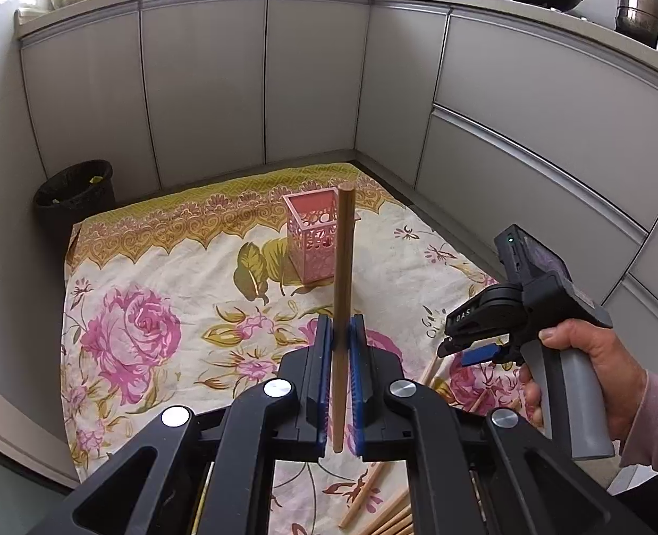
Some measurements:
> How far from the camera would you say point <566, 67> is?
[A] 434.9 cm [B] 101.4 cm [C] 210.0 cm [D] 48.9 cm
[D]
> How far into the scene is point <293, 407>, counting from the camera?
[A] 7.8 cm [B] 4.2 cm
[A]
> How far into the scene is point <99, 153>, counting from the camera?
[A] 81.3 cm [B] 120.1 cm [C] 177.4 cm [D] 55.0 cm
[A]
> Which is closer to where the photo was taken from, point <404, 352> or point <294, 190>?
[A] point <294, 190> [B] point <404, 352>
[B]
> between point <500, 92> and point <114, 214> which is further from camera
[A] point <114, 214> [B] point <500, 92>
[B]
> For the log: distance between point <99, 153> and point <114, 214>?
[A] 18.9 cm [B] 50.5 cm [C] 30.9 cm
[B]
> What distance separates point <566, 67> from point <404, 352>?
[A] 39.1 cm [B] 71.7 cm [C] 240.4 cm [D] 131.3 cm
[B]
